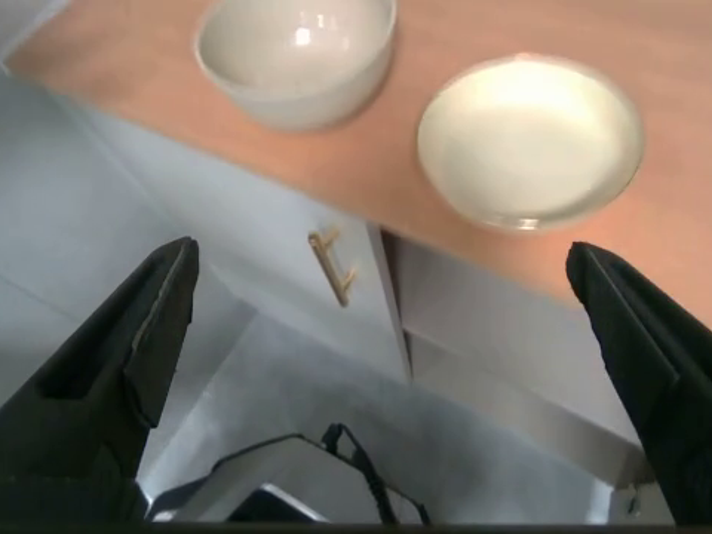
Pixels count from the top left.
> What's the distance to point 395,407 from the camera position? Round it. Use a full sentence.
The range from the camera to point 395,407 is 102 centimetres.
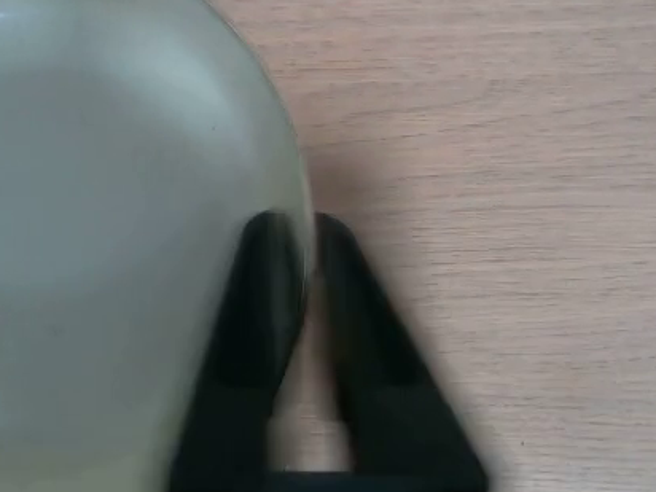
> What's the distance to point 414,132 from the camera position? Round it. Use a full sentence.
The range from the camera to point 414,132 is 15 centimetres.
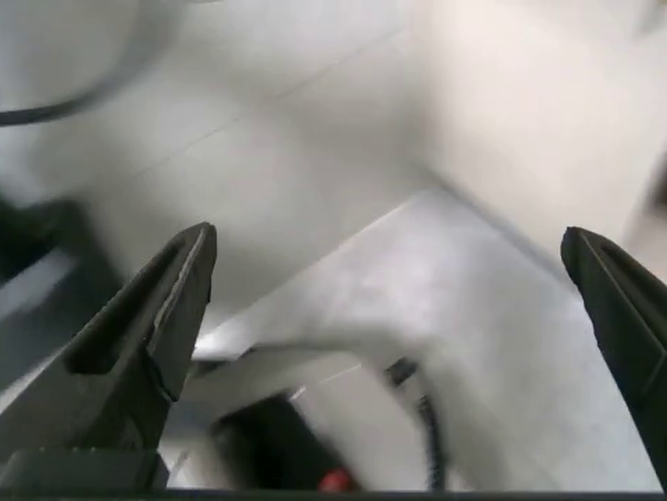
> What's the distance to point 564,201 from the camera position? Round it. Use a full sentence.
The range from the camera to point 564,201 is 53 centimetres.
